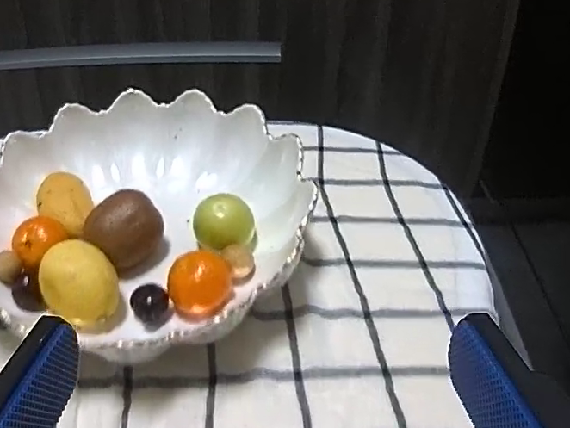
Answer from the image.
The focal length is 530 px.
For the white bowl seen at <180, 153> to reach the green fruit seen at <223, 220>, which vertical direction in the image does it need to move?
Down.
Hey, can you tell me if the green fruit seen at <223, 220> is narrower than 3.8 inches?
Yes.
